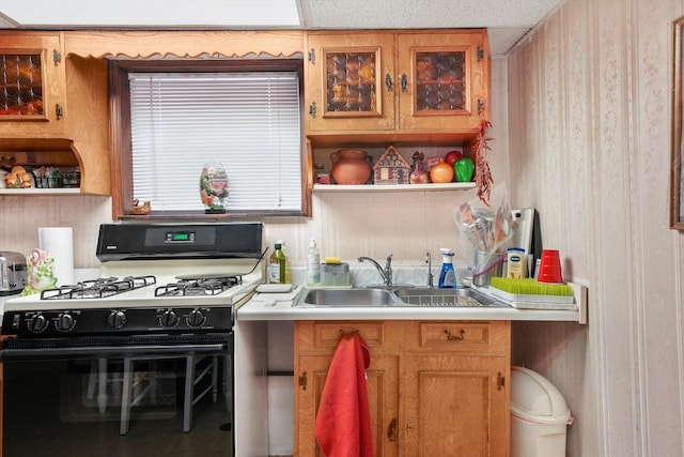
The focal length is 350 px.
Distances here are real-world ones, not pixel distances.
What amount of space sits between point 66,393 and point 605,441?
207 centimetres

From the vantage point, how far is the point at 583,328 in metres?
1.46

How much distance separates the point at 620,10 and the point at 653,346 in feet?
3.74

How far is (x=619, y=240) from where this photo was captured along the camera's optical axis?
124cm

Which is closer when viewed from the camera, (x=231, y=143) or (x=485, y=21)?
(x=485, y=21)

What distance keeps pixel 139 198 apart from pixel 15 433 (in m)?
1.27

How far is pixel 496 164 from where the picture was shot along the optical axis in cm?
210

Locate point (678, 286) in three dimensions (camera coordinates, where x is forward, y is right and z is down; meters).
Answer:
(1.01, 0.97, 0.17)

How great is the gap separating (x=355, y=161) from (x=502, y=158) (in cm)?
91

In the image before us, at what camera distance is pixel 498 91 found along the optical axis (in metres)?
2.09

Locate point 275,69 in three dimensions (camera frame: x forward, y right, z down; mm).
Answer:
(2107, -403, -961)

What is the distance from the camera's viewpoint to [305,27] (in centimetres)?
175

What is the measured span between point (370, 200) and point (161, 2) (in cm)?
142

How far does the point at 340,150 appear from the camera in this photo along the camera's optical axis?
200 centimetres

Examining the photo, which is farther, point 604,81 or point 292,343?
point 292,343

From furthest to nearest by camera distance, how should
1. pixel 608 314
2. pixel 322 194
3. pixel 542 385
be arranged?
pixel 322 194, pixel 542 385, pixel 608 314

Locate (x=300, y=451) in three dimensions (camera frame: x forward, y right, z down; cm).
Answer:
(148, -17, 94)

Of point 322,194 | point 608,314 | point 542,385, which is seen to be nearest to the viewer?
point 608,314

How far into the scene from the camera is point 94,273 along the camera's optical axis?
204 centimetres

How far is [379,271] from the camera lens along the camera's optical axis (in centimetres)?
197

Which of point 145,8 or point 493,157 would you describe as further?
point 493,157

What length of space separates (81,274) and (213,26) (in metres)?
1.58

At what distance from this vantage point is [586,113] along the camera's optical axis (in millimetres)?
1408
